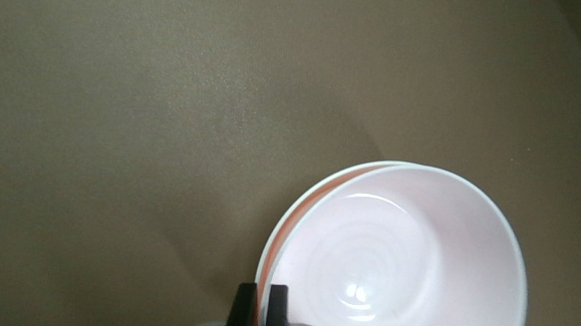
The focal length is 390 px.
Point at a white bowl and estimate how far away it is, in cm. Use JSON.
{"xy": [401, 259], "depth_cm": 18.5}
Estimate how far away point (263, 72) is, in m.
0.194
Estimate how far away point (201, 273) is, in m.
0.187
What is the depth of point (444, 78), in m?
0.217
